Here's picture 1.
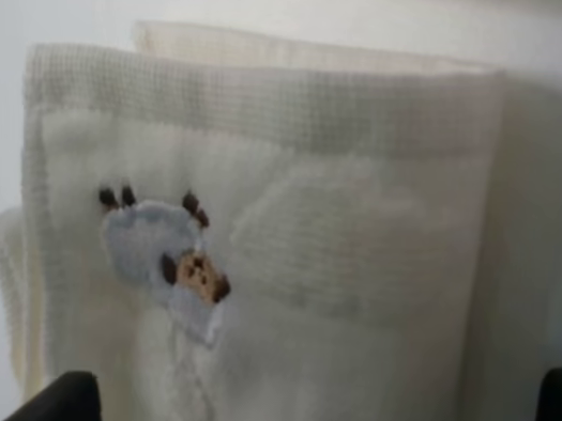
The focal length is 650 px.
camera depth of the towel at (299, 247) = 11.4 cm
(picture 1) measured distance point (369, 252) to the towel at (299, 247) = 1.3 cm
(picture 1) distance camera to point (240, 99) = 11.9 cm
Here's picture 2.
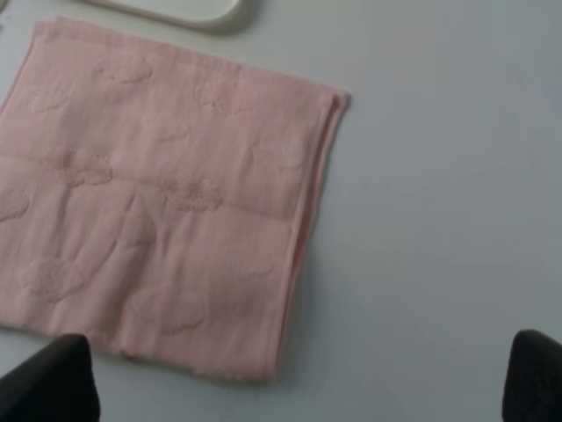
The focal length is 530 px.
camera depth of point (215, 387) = 35.7 cm
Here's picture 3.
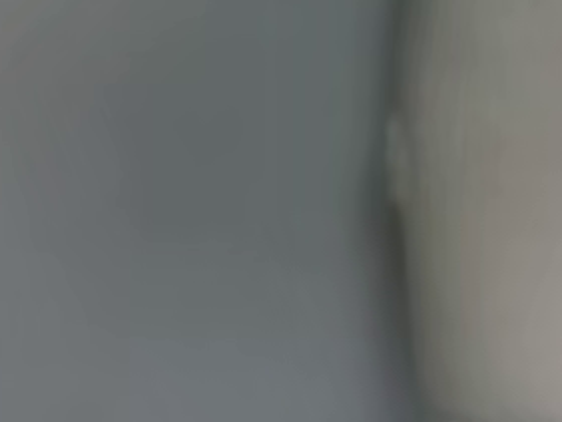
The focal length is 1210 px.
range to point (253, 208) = 15.7 cm
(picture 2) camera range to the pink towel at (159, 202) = 38.7 cm
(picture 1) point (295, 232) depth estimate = 11.4 cm
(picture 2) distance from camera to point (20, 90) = 40.8 cm
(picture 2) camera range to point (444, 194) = 40.3 cm
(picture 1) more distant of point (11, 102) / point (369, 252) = point (11, 102)
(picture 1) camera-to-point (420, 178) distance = 10.8 cm
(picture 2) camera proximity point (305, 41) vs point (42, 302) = point (42, 302)
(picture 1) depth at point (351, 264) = 11.1 cm
